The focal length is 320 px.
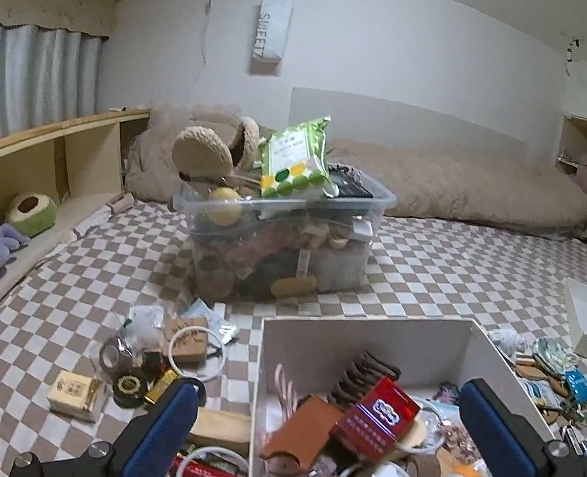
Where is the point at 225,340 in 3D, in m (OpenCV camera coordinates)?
(-0.104, 0.147, 0.439)

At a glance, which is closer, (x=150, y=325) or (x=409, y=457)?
(x=409, y=457)

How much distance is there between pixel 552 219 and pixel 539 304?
2.064 feet

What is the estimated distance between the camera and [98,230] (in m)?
0.743

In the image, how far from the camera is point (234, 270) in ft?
1.763

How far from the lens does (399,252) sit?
0.772m

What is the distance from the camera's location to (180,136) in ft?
1.519

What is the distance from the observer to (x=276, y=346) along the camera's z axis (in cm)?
33.6

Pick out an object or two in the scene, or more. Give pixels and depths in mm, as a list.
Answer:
- brown-and-white checked bedcover [431, 269]: 701 mm
- white rectangular cardboard box [365, 338]: 338 mm
- red foil-faced packet [375, 417]: 257 mm

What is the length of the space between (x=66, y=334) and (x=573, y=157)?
2098 millimetres

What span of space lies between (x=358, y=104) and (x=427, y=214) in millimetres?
546

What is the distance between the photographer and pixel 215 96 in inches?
46.87

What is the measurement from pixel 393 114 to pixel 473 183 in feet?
1.473

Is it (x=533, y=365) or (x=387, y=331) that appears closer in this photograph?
(x=387, y=331)

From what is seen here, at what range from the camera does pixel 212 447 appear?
10.12 inches

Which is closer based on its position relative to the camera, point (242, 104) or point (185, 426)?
point (185, 426)

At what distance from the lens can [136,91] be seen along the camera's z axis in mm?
1154

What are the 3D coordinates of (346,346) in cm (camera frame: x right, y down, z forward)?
(6.0, 12.3, 33.9)
